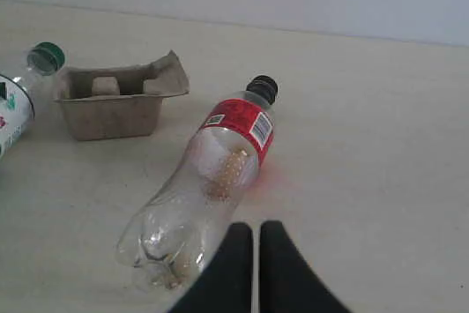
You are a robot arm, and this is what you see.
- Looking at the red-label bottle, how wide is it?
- Around 5.8 cm.
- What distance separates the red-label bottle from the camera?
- Around 32.8 cm.
